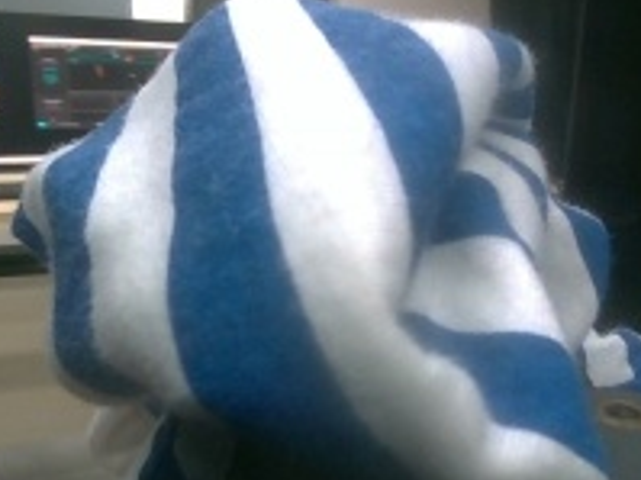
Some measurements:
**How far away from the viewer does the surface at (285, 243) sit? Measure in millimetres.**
60

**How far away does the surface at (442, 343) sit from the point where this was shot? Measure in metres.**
0.066

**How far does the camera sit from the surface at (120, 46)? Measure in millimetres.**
1690

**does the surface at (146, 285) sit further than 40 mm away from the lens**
Yes

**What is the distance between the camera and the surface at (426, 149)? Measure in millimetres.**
67

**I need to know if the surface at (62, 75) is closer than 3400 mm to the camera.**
Yes

